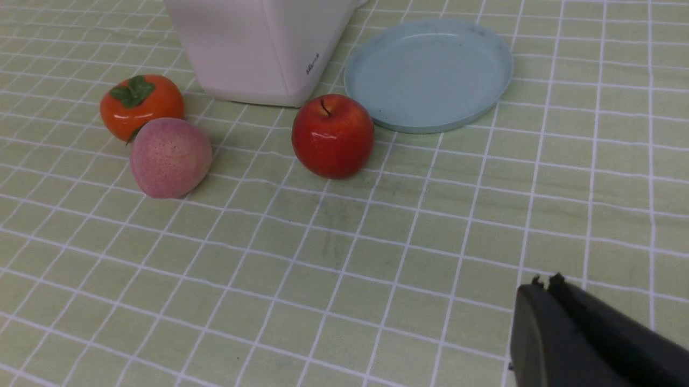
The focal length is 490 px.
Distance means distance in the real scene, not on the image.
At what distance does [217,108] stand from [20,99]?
12.09 inches

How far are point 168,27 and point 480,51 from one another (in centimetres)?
45.3

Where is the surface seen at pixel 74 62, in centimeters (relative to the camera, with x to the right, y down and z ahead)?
(-40.2, -20.1, 70.4)

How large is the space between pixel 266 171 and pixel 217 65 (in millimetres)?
125

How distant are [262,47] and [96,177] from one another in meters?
0.24

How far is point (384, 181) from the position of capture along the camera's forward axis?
47.3cm

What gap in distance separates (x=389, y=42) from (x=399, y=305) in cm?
34.3

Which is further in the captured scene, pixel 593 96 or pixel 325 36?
pixel 325 36

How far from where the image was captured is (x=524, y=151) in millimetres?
467

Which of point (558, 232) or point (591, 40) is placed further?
point (591, 40)

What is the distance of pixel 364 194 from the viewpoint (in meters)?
0.47

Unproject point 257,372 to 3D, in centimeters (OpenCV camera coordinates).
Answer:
(-7.6, 13.2, 37.8)

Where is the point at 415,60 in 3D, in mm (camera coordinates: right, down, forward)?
(71, -166, 570)

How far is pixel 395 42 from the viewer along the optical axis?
59.4cm

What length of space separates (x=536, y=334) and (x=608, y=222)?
362 millimetres

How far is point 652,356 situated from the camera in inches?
3.22

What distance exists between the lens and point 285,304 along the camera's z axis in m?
0.41

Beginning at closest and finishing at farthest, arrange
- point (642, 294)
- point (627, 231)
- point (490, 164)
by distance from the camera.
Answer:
point (642, 294) → point (627, 231) → point (490, 164)

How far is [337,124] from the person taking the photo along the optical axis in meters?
0.43

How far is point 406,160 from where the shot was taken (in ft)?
1.59

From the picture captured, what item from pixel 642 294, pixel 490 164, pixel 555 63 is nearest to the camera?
pixel 642 294

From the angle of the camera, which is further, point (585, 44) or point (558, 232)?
point (585, 44)

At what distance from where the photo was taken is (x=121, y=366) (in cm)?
40.1
